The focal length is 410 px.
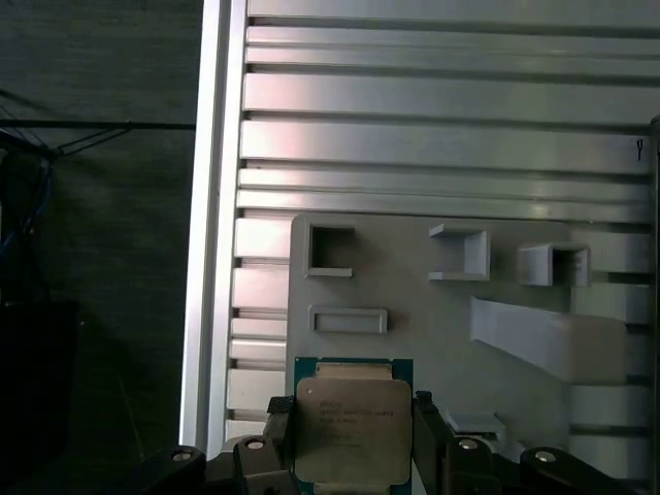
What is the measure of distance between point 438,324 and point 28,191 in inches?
51.34

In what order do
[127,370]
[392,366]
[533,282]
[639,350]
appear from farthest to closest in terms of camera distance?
[127,370], [639,350], [533,282], [392,366]

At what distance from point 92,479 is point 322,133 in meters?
1.301

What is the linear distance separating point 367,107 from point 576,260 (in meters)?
0.193

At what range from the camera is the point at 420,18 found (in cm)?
33.5

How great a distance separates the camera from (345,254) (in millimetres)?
318

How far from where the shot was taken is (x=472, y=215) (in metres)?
0.325

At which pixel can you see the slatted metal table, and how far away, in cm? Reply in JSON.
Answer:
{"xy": [413, 134], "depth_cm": 32.9}

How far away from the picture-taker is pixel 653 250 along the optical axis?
1.010 ft

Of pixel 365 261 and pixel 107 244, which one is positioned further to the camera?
pixel 107 244

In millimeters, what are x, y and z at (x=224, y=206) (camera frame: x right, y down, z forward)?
(-83, -36, 329)

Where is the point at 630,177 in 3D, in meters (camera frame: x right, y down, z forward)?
(0.243, -0.059, 0.325)

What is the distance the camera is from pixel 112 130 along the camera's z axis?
3.608 ft

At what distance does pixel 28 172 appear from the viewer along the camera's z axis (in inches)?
46.38

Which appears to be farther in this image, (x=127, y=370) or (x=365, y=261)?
(x=127, y=370)

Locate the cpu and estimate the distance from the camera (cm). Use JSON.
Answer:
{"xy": [353, 428], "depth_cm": 15.0}

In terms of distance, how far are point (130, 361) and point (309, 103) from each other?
3.620 feet

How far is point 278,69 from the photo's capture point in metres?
0.340

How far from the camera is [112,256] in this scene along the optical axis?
1.202m

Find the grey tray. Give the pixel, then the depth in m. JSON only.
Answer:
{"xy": [413, 330], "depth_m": 0.314}
